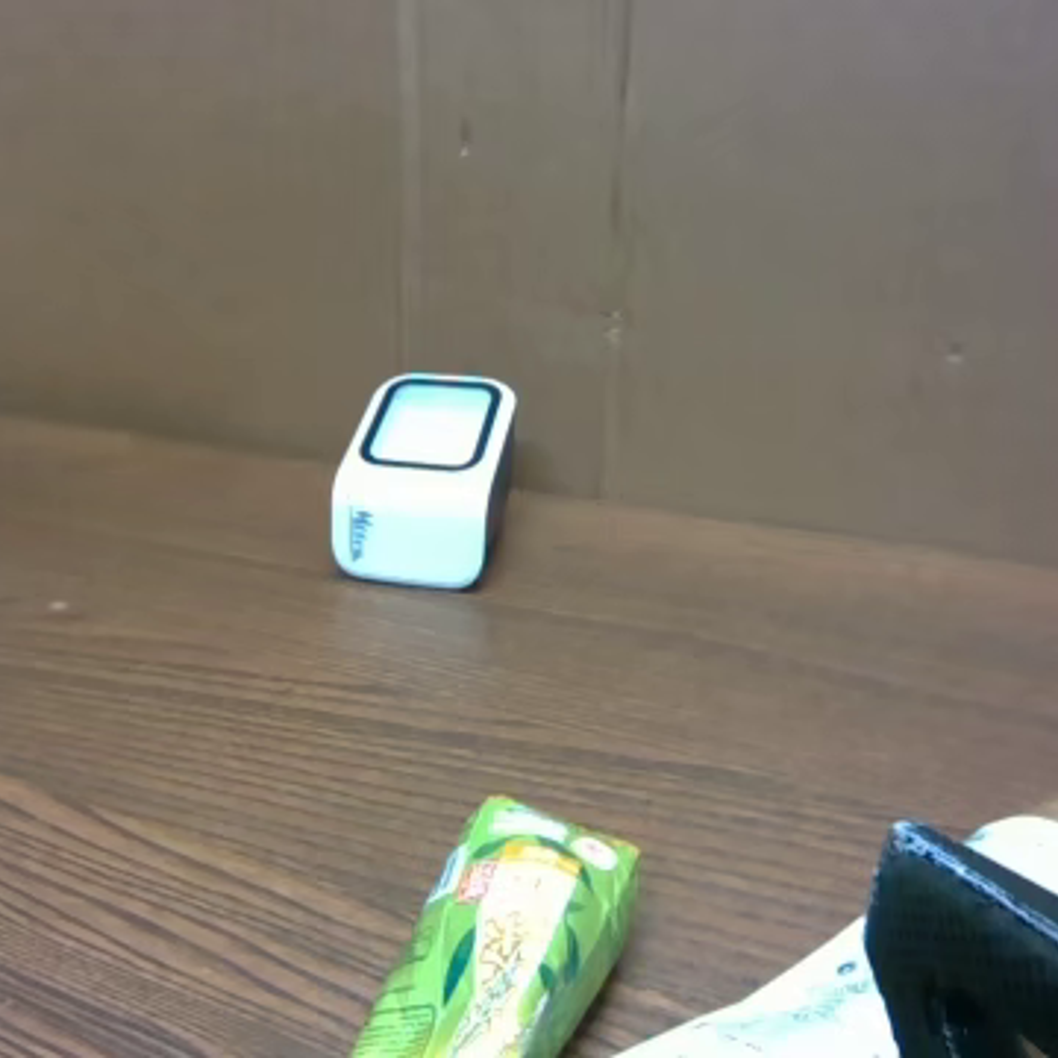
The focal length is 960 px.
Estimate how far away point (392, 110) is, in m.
0.606
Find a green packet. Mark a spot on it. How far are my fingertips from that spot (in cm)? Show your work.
Where the fingertips would meet: pixel (400, 874), depth ≈ 9.5 cm
Green packet: pixel (518, 938), depth ≈ 26.4 cm
Ahead = object depth - fingertip depth = 26.4 - 9.5 = 16.9 cm
Right of the fingertips ≈ 3.2 cm
Down from the fingertips ≈ 8.0 cm
Total distance = √(ahead² + right² + down²) = √(16.9² + 3.2² + 8.0²) = 19.0 cm
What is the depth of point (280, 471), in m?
0.715
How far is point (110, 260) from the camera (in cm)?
75.1
